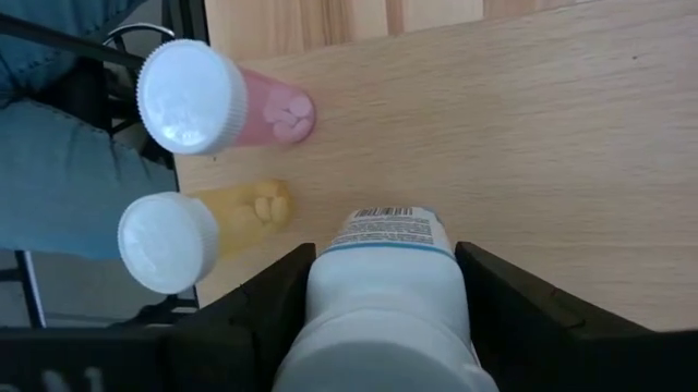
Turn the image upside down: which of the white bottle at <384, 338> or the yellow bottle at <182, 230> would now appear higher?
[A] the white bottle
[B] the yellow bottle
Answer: A
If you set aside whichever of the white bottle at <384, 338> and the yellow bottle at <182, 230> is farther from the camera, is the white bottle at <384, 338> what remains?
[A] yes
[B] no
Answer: A
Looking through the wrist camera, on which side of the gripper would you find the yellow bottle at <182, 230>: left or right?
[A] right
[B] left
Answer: B
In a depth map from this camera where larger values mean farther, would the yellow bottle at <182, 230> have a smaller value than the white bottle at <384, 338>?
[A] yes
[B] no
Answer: B
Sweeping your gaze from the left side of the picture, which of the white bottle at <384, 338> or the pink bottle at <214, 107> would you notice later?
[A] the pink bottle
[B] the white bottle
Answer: B
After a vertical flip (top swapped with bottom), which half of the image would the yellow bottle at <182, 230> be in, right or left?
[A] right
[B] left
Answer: B
